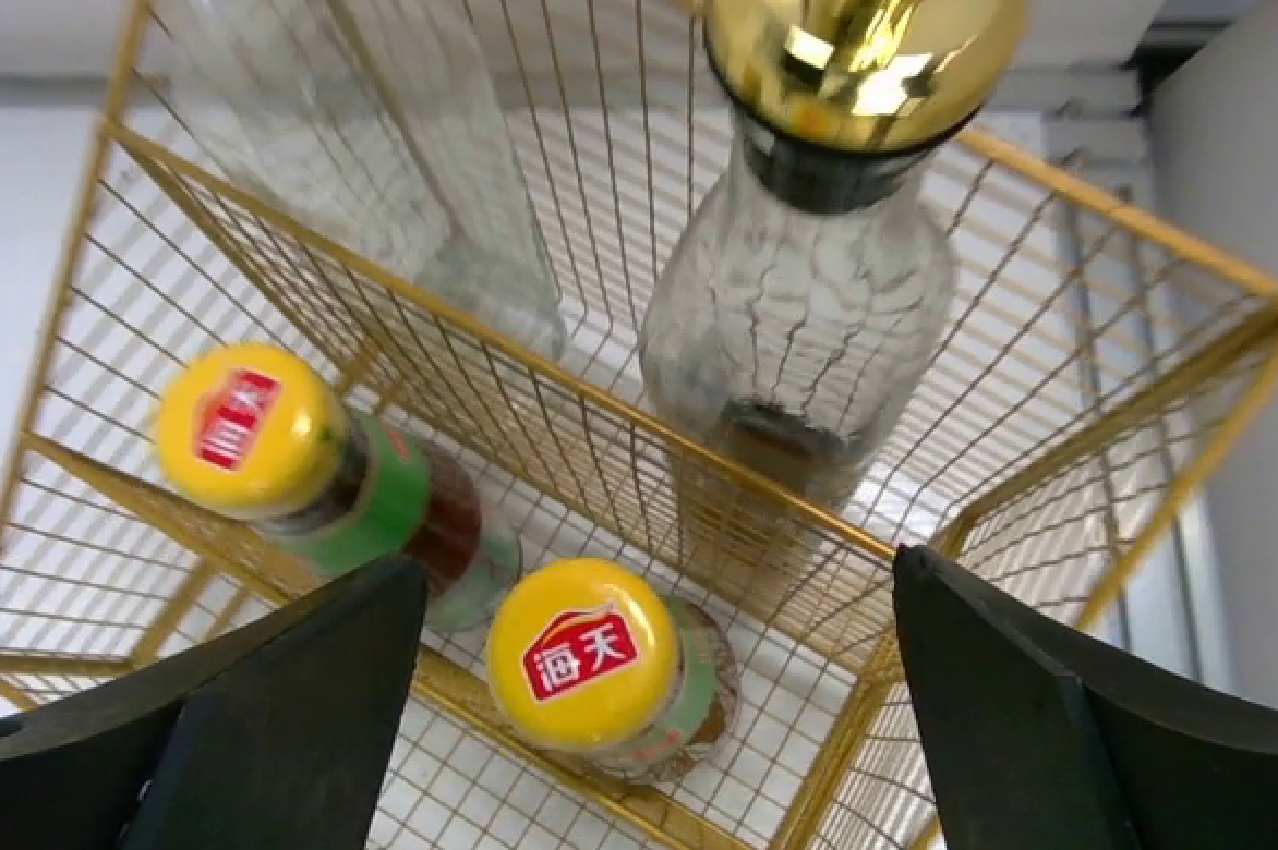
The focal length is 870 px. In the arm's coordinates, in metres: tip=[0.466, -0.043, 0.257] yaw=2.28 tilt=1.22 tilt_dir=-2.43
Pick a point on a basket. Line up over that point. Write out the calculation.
Basket: pixel (1098, 378)
Going straight down, the gripper lands at: (657, 574)
Offset right in the image ≈ 0.193 m
Offset up in the image ≈ 0.135 m
Image right, in the arm's axes = (cos(yaw), sin(yaw)) = (cos(2.28), sin(2.28)) = (-0.651, 0.759)
Image up, in the arm's axes = (-sin(yaw), cos(yaw)) = (-0.759, -0.651)
Move = offset right * image right + offset up * image up = 0.193 * (-0.651, 0.759) + 0.135 * (-0.759, -0.651) = (-0.228, 0.059) m
Goal = tip + move = (0.466, -0.043) + (-0.228, 0.059) = (0.238, 0.016) m
Distance to move = sqrt((-0.228)^2 + 0.059^2) = 0.236 m
Already lined up (within 0.02 m)? 0.236 >= 0.02, so no
